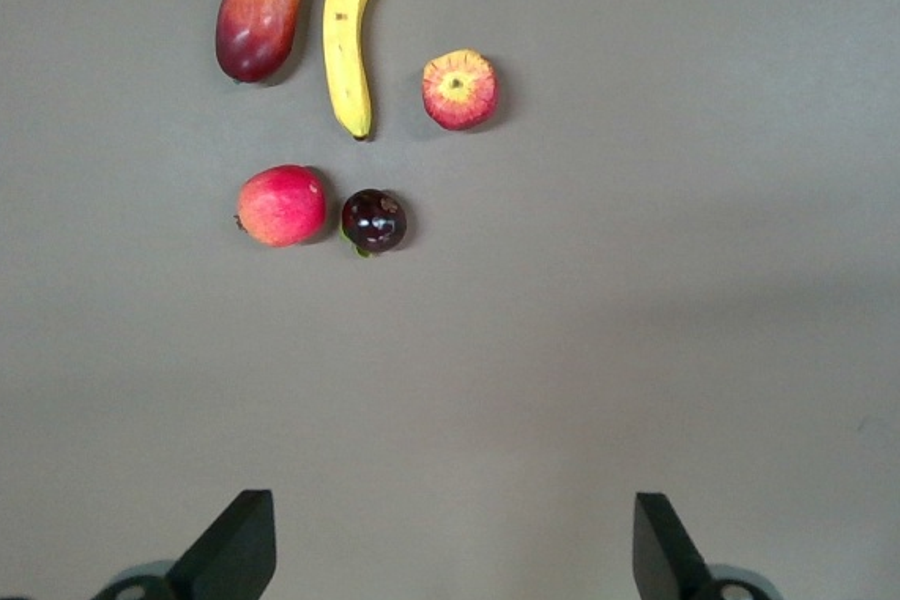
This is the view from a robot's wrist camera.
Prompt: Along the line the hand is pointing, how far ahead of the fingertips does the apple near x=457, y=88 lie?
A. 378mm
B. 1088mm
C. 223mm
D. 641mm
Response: A.

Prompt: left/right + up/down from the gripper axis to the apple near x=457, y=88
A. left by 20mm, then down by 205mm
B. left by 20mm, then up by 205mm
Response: B.

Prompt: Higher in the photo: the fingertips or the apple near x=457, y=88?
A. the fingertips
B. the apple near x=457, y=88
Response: B.

